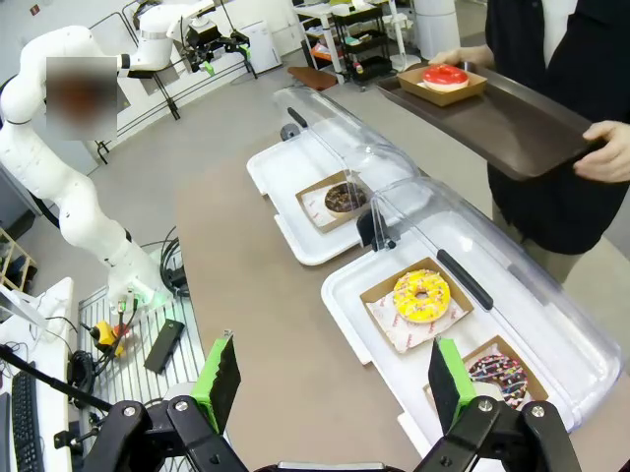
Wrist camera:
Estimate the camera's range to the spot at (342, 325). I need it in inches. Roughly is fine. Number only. 23
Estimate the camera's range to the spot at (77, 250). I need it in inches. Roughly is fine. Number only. 106
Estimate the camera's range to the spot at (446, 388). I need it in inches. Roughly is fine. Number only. 4
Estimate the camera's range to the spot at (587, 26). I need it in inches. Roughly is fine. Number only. 13
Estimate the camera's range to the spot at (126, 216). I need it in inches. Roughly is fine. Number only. 105
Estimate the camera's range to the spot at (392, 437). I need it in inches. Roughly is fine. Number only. 18
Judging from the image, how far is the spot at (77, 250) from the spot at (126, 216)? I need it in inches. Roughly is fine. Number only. 25
